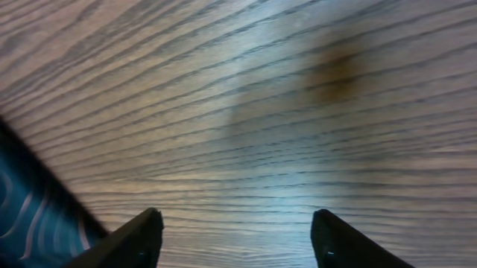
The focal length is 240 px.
How do I reposition the tool tip sideways and up or down so it's aimed at the patterned fabric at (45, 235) in inches? Digits only. Positive means right and up.

[-7.1, -4.3]

Camera distance of the patterned fabric in inches? Digits only.

8.8

